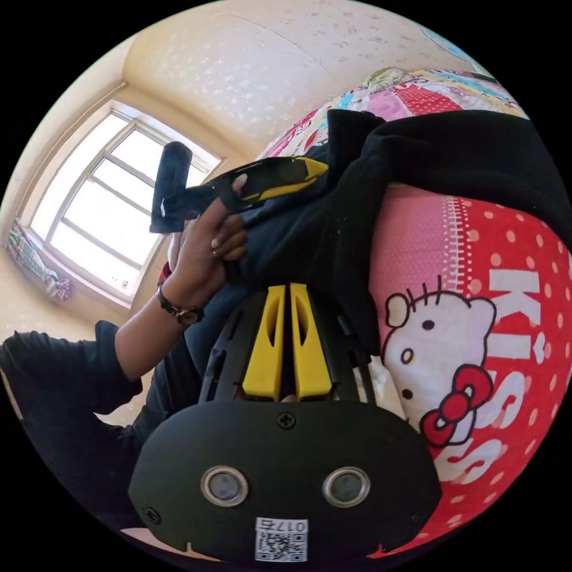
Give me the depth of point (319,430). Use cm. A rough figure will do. 4
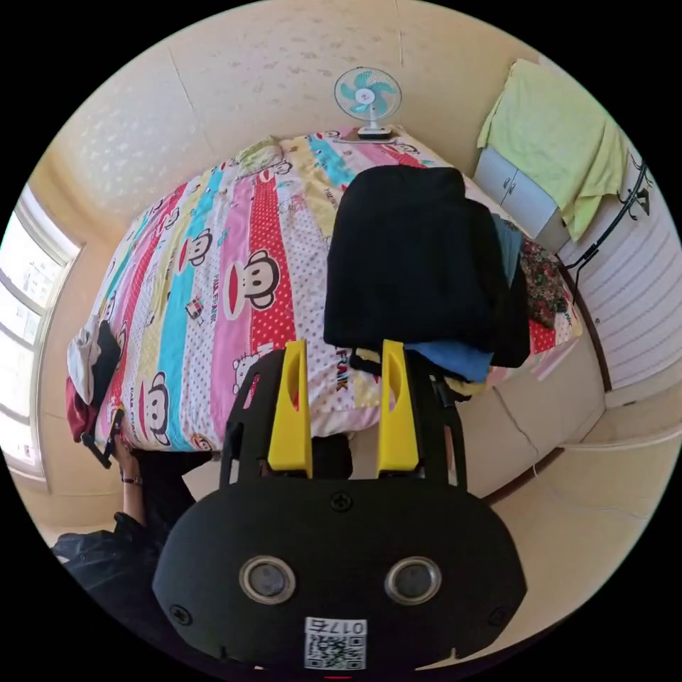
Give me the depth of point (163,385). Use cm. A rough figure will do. 42
